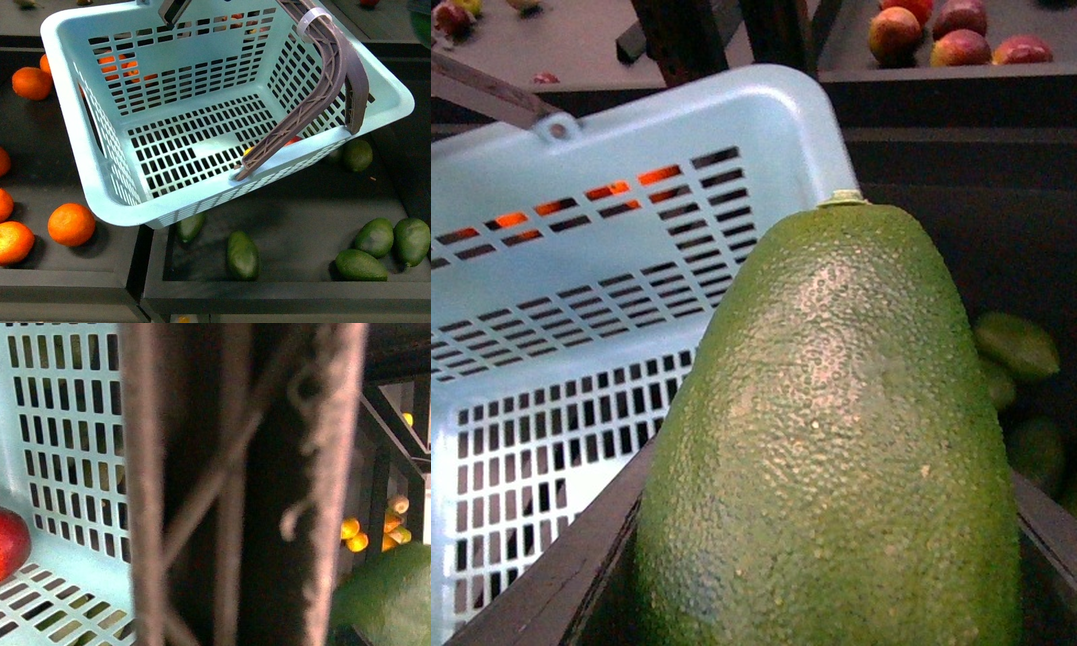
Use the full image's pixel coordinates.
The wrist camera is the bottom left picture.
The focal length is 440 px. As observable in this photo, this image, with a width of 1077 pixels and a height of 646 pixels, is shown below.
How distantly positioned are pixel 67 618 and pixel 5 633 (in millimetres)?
40

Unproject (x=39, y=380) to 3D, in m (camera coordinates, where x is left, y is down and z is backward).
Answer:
(0.117, -0.069, -0.285)

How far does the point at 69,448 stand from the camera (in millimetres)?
292

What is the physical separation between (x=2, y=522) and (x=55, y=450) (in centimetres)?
6.3

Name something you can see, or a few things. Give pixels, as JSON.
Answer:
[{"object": "brown handle", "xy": [239, 466]}]

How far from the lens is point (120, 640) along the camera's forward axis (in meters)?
0.269

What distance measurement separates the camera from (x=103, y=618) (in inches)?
11.11

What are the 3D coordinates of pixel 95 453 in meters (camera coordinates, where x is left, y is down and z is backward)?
(0.079, -0.020, -0.281)

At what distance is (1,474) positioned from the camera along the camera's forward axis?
320 millimetres

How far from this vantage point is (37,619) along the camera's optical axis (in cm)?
27.3

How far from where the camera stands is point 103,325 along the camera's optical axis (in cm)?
24.6

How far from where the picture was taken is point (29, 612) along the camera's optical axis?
0.912ft

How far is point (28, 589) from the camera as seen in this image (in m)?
0.299
